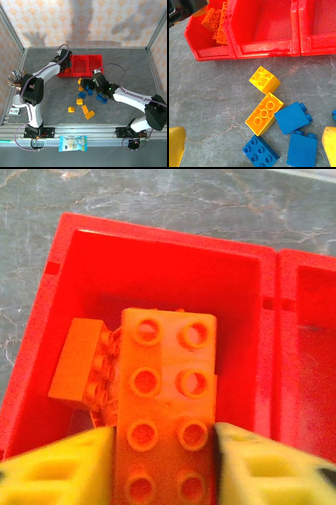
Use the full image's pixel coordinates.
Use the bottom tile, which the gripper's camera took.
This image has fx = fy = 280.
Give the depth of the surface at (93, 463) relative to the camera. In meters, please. 0.068 m
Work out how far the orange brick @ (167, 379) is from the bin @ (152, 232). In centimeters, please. 9.6 cm
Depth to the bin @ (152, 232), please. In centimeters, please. 14.9 cm
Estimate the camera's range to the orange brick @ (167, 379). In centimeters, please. 8.4 cm
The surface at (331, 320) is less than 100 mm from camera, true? no
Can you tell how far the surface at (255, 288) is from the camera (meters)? 0.151 m
